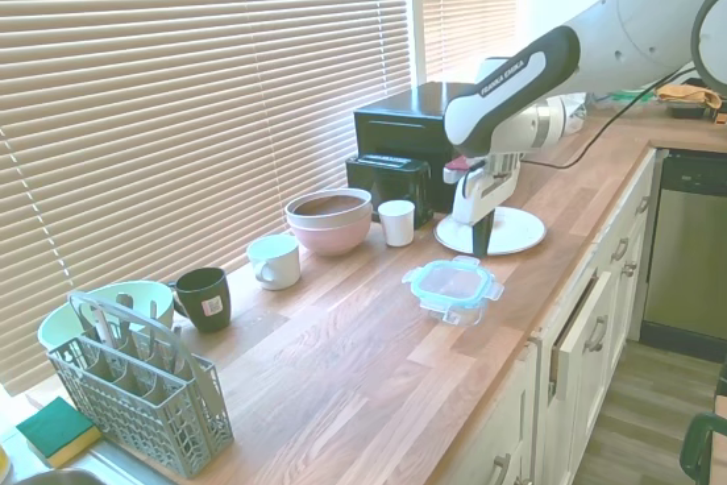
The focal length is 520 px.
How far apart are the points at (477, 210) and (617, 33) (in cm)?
37.2
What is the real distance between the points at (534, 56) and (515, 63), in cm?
2.8
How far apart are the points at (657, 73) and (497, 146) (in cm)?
23.3
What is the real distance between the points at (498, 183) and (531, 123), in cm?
19.3
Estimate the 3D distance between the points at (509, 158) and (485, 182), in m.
0.06
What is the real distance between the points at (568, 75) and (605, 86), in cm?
4.4
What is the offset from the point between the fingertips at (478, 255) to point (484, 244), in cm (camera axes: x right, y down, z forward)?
0.7, -2.0, -2.7
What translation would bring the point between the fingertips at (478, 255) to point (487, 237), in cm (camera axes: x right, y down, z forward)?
1.5, -3.2, -1.9
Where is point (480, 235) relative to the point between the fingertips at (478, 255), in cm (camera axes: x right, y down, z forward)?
-0.1, -3.6, -3.5
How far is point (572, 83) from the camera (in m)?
0.57
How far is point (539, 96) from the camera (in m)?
0.60
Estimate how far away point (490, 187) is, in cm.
87.2
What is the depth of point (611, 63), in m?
0.54
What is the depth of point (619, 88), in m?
0.57
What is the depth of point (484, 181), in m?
0.83
